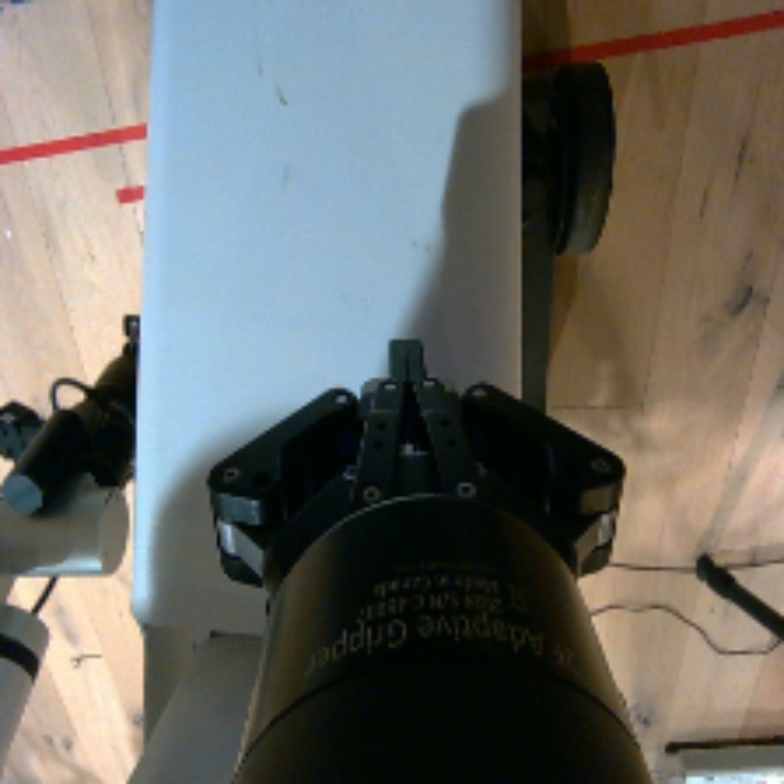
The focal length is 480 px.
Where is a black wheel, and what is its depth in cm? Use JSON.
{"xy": [582, 134], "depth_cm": 51.0}
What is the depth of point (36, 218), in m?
0.746
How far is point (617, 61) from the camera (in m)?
0.621
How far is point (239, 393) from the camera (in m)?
0.226
